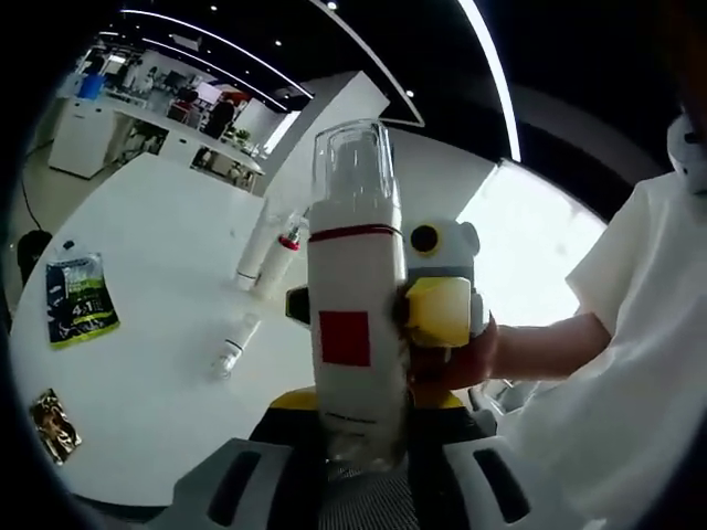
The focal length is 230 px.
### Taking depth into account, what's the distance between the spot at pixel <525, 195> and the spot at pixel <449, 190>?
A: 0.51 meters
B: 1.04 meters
B

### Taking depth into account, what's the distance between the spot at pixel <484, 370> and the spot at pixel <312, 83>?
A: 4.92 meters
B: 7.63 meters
A

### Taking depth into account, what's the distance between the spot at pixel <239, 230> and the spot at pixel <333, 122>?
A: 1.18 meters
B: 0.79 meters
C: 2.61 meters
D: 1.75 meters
C

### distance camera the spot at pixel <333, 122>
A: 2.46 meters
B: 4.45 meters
A

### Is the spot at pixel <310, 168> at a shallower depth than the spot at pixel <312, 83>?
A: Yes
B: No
A

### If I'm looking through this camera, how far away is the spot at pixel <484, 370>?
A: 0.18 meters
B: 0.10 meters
A

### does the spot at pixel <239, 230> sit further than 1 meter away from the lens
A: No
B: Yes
A

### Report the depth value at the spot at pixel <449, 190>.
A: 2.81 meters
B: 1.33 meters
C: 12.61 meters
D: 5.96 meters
A

